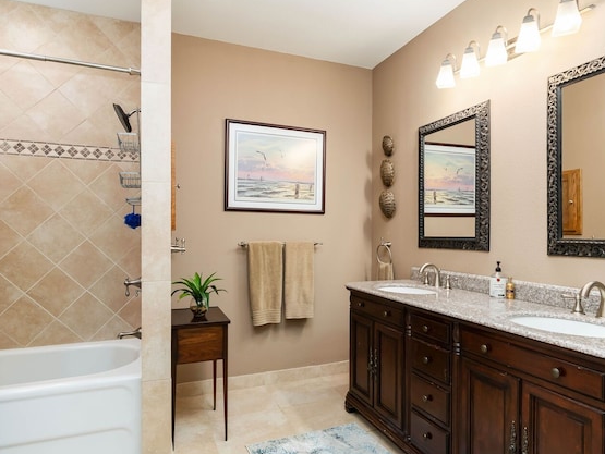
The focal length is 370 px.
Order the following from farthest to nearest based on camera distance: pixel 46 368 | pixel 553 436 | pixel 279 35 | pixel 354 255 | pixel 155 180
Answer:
pixel 354 255
pixel 279 35
pixel 46 368
pixel 155 180
pixel 553 436

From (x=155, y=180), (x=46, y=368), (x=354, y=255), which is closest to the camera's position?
(x=155, y=180)

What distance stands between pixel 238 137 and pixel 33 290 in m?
1.79

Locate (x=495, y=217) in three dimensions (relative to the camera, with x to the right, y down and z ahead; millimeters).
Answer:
(1131, -56, 2187)

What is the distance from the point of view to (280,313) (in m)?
3.06

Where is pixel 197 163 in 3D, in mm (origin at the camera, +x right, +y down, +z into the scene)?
(-803, -483, 2896)

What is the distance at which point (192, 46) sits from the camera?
9.54ft

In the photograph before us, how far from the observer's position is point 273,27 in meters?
2.79

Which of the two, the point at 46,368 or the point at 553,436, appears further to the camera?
the point at 46,368

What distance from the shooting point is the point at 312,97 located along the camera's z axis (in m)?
3.27

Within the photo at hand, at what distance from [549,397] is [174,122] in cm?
276

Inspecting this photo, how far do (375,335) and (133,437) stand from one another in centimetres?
146

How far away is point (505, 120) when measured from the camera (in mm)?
2139

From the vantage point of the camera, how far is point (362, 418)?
8.17ft

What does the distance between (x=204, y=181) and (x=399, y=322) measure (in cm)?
178

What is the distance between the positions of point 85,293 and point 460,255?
258cm

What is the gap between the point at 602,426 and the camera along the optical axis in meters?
1.11

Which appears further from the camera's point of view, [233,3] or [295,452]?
[233,3]

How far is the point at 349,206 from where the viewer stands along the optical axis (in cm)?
339

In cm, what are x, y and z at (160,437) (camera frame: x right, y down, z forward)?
(-73, 108, 190)

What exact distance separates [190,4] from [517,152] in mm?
2243

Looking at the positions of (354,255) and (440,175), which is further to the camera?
(354,255)

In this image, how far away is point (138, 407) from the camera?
196cm
